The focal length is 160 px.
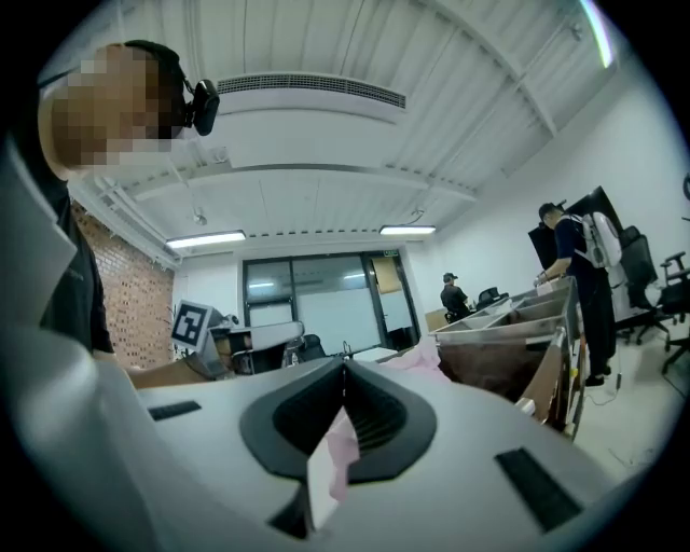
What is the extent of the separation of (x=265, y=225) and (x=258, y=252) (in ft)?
2.226

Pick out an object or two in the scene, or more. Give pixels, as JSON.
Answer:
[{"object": "cloth", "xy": [419, 355]}]

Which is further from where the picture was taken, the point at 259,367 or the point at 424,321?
the point at 424,321

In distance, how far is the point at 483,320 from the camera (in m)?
0.543

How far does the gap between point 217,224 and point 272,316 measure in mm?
1929

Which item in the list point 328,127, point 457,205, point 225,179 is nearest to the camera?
point 328,127

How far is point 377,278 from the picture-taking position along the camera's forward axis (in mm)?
3623

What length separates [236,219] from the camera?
224.0 centimetres

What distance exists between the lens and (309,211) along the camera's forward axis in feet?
8.242

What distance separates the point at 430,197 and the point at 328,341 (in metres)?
3.327

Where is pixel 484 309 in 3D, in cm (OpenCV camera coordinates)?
(72.5, 18.5, 67.9)

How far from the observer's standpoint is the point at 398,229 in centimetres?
257.3

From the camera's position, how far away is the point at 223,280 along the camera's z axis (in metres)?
2.681

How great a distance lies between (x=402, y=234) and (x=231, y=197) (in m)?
3.405

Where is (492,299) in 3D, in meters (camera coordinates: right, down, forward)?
(1.774, 0.301, 1.548)

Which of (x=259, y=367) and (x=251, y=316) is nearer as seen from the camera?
(x=259, y=367)

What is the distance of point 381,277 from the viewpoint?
3646 millimetres

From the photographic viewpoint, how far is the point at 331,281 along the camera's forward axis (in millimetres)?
3434
